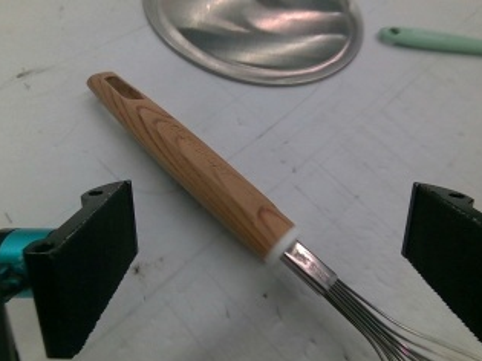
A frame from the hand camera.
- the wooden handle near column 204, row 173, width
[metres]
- The wooden handle near column 204, row 173: about 0.019 metres.
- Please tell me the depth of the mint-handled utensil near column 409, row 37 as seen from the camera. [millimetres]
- It's roughly 226 millimetres from the lens.
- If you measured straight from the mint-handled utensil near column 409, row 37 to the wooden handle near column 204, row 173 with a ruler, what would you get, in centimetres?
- Around 18.5 centimetres, point to point.
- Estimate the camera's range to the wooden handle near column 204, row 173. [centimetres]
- It's 13.7 centimetres away.
